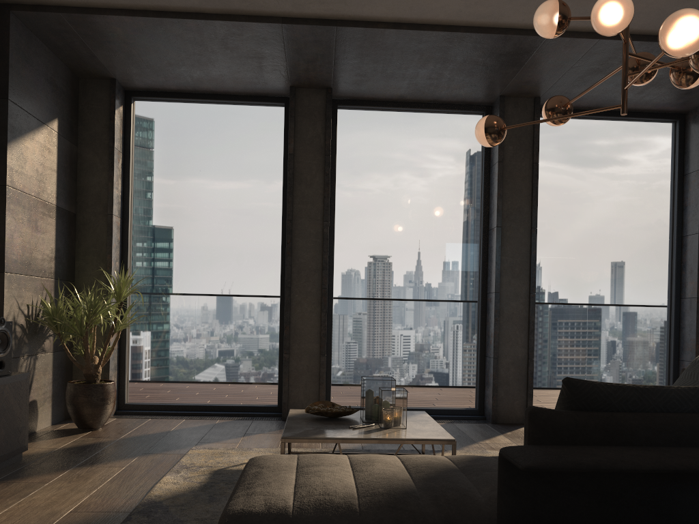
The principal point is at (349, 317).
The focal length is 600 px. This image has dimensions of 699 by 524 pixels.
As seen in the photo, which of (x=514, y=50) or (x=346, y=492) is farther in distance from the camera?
(x=514, y=50)

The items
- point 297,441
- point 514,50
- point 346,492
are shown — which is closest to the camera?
point 346,492

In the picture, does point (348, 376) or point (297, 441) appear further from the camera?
point (348, 376)

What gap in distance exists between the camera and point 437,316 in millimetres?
5790

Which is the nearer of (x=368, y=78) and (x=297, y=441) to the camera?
(x=297, y=441)

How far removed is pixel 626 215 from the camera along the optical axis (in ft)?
19.3

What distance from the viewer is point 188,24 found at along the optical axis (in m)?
4.29

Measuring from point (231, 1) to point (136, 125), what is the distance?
201 cm

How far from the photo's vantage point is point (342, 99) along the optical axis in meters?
5.69

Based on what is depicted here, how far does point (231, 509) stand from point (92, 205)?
4.23m

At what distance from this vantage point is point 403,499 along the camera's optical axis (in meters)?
1.99

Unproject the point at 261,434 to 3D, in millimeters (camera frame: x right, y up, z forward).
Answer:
(-704, -932, 4798)

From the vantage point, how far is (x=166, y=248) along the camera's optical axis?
5652 millimetres

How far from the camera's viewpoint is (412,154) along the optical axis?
5.77 m

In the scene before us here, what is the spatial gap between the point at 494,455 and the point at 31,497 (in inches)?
112

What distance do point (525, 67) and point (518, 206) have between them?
1213 millimetres

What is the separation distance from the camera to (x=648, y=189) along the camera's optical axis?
5.89 meters

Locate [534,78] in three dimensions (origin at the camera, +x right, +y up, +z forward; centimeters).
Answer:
(157, 202, 511)

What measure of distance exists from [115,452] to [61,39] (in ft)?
10.3

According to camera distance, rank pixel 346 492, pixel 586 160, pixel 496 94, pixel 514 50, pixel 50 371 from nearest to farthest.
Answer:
pixel 346 492 → pixel 514 50 → pixel 50 371 → pixel 496 94 → pixel 586 160

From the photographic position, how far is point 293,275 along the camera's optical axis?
545cm

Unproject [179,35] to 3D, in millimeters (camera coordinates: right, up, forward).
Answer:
(-1257, 2087, 4469)

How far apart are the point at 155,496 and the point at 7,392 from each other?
49.4 inches
